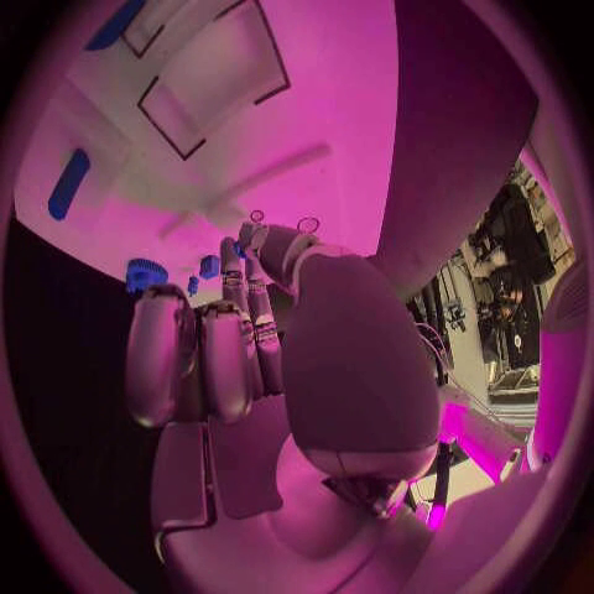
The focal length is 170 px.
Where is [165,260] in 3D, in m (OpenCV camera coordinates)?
(-0.164, -0.036, 0.173)

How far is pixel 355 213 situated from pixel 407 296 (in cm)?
43.2

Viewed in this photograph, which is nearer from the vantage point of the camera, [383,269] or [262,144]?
[262,144]

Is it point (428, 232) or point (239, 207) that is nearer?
point (239, 207)

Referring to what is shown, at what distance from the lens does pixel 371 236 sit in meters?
0.195

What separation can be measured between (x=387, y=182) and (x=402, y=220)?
0.068m

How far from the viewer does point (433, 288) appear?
0.458 metres

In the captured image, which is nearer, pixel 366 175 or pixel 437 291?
pixel 366 175

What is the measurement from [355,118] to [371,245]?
152 millimetres

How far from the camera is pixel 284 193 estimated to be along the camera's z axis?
0.410 ft

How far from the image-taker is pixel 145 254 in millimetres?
154

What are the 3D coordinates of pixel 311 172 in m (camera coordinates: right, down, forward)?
(0.013, -0.074, 0.112)

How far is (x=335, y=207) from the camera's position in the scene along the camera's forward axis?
146 mm

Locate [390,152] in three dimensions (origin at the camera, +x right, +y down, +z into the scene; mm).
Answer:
(77, -91, 101)

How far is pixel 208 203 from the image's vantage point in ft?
0.405

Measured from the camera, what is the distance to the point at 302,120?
8.2 cm

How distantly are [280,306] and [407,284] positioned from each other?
324mm

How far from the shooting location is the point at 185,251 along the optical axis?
0.167 meters

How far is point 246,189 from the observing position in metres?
0.117

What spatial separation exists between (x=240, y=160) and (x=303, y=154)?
4.5cm

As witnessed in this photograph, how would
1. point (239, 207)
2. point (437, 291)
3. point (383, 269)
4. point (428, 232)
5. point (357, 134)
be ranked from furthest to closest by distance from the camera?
1. point (437, 291)
2. point (383, 269)
3. point (428, 232)
4. point (239, 207)
5. point (357, 134)

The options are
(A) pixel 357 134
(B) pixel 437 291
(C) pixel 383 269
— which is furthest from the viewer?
(B) pixel 437 291

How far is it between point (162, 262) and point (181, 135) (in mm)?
161
